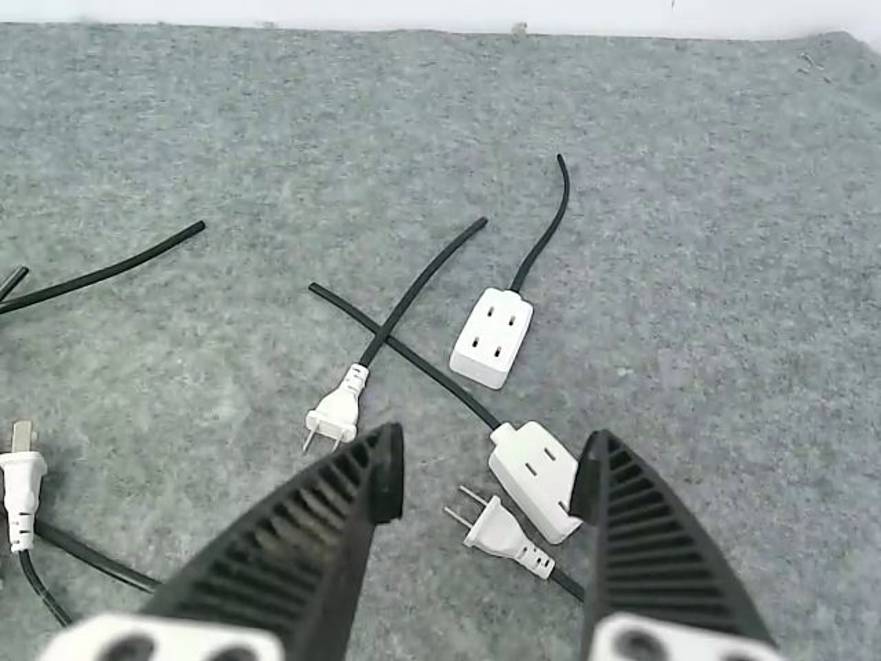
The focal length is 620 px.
which direction does the loose plug need to be dragged to reach the socket, right or left?
Right

With the gripper fingers opening to 10 mm, is the socket narrow enough to fit between them? Write 1 for yes and 0 for no.
0

